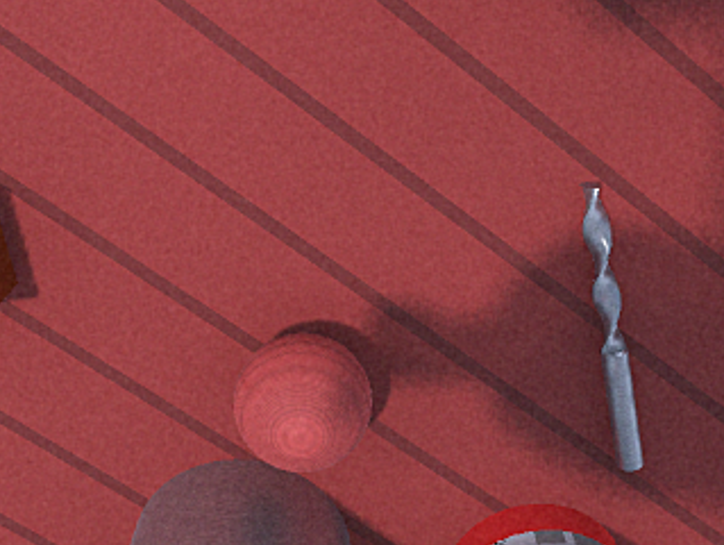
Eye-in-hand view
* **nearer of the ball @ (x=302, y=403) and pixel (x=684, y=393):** ball @ (x=302, y=403)
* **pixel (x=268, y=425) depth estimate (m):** 0.258
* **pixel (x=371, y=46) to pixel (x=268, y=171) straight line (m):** 0.048
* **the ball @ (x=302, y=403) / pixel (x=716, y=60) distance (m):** 0.154
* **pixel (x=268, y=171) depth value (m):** 0.272
